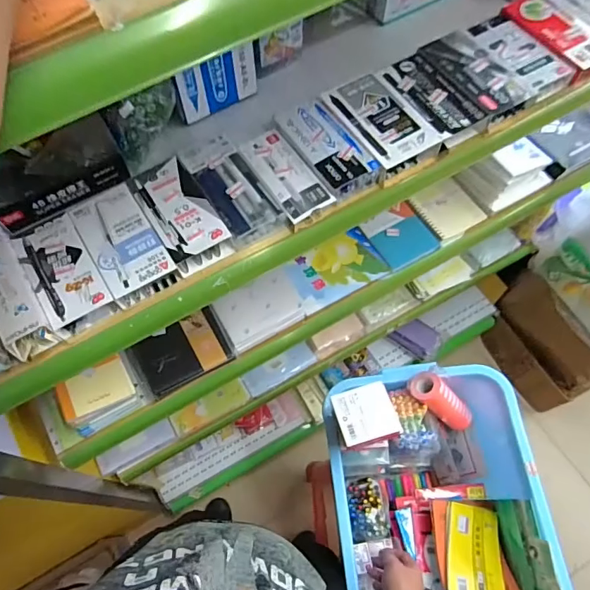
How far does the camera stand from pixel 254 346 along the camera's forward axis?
756mm

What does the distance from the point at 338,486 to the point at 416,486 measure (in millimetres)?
297

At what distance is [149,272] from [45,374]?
170mm

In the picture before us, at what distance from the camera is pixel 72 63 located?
0.288 metres

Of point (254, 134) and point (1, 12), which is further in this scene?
point (254, 134)

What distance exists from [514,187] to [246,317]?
57.5cm

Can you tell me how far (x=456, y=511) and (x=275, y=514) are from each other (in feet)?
2.365

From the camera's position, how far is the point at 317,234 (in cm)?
56.5

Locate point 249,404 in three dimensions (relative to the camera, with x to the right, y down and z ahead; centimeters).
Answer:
(-10.8, 26.7, 101.8)

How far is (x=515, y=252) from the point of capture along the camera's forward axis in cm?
121.2

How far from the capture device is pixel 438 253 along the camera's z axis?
87.5 cm

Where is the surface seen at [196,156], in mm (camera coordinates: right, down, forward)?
(-125, -165, 586)

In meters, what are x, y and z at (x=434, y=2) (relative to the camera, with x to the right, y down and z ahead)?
(0.209, -0.432, 0.777)

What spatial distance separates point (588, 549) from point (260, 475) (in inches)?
42.49

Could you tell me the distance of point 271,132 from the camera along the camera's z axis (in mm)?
621

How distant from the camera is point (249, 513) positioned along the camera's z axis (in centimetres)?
135.0

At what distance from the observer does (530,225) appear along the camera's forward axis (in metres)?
1.195

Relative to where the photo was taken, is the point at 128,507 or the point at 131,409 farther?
the point at 128,507

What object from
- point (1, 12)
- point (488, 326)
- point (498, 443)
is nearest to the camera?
point (1, 12)

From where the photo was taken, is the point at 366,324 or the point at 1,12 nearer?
the point at 1,12

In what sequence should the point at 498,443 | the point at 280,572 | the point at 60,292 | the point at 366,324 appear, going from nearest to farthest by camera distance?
the point at 280,572 → the point at 60,292 → the point at 498,443 → the point at 366,324

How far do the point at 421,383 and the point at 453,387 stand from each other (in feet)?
0.701

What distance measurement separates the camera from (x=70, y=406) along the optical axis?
64.3cm
